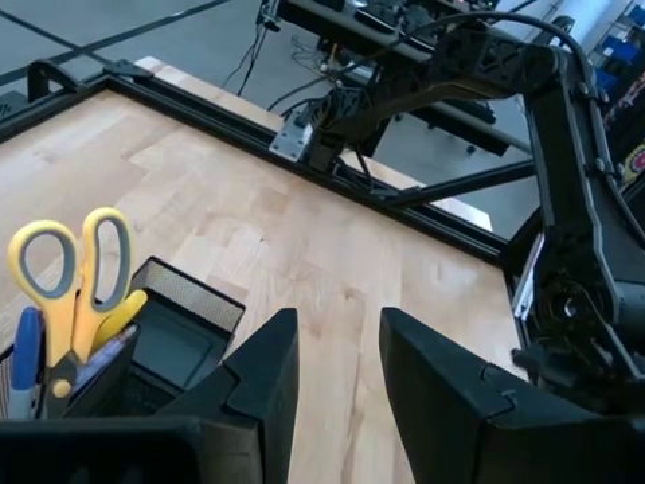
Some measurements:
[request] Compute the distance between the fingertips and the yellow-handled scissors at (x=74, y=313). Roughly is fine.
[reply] 218 mm
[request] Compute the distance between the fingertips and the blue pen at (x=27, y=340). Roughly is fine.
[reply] 219 mm
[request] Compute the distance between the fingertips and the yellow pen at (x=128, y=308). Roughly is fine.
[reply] 209 mm
